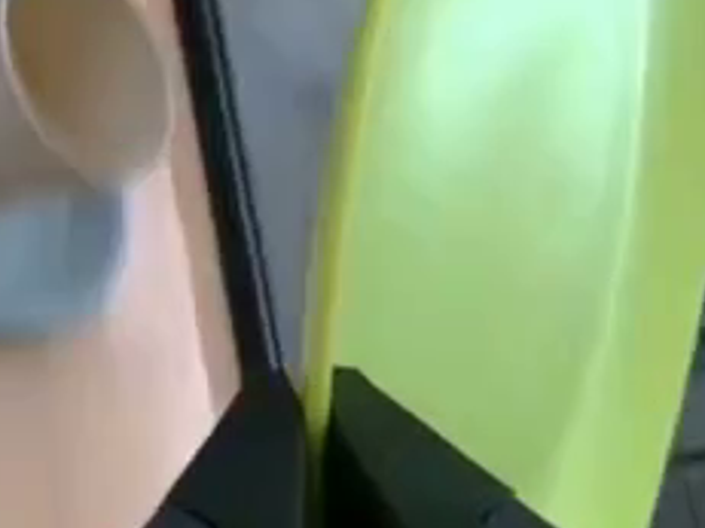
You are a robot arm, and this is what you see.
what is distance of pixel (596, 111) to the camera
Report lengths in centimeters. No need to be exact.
18 centimeters.

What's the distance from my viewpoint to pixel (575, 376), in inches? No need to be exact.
7 inches.

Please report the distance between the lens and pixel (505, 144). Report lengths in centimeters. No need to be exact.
16 centimeters.

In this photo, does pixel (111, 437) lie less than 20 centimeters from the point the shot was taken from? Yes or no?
No.

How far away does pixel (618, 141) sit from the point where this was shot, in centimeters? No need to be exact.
19 centimeters.

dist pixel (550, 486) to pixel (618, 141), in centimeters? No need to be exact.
6 centimeters.

